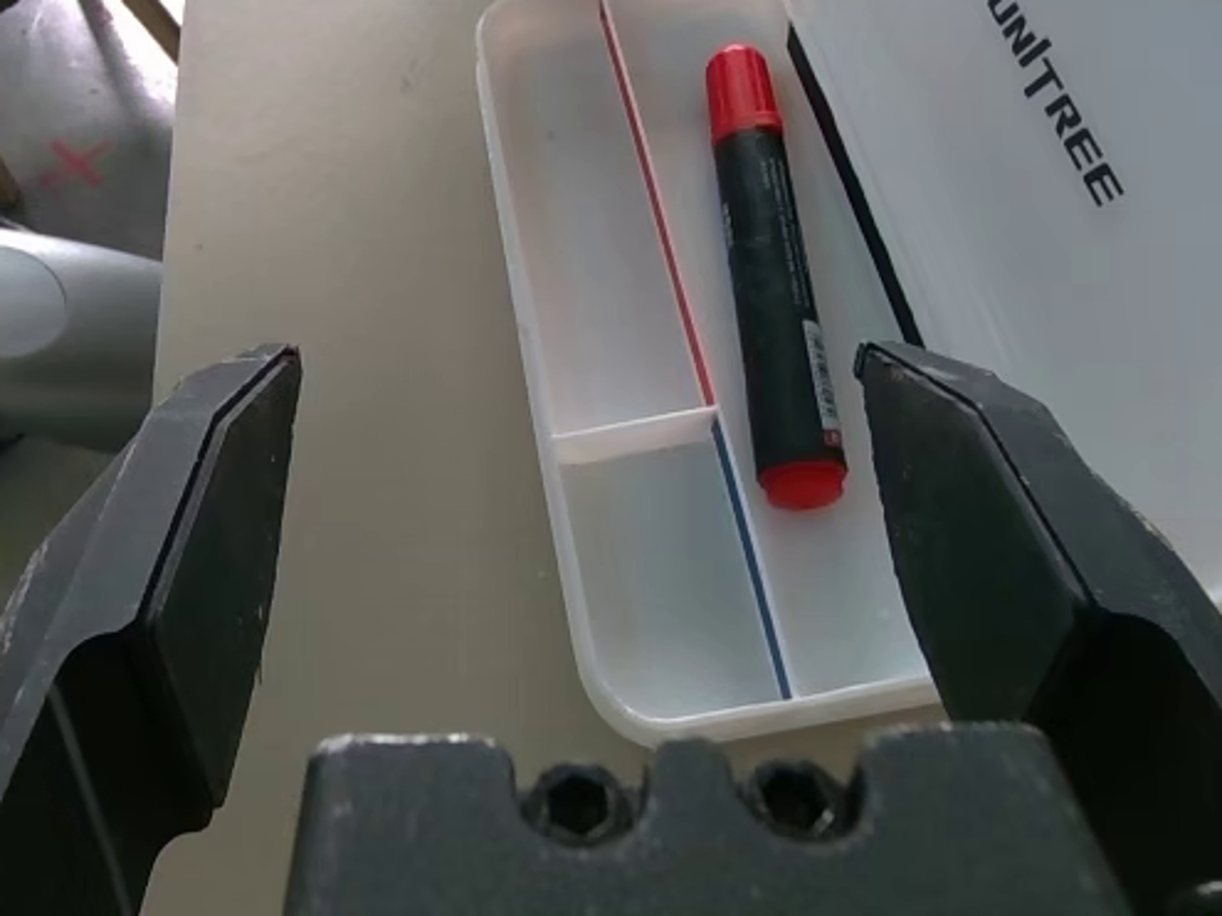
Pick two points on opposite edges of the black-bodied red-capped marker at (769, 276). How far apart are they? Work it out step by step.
Real size ≈ 1.7 cm
Opposite edges: (733, 281), (809, 271)
Size in pixels = √((809 - 733)² + (281 - 271)²) = 77 px
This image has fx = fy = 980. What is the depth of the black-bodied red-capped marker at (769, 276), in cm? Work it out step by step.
Depth = focal length · real size / size in pixels = 980 · 1.7 / 77 = 21.6 cm
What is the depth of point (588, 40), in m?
0.281
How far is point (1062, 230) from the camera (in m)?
0.175
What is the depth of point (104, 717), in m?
0.077
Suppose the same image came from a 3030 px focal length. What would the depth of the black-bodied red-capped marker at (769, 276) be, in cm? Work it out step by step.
Depth = focal length · real size / size in pixels = 3030 · 1.7 / 77 = 66.9 cm
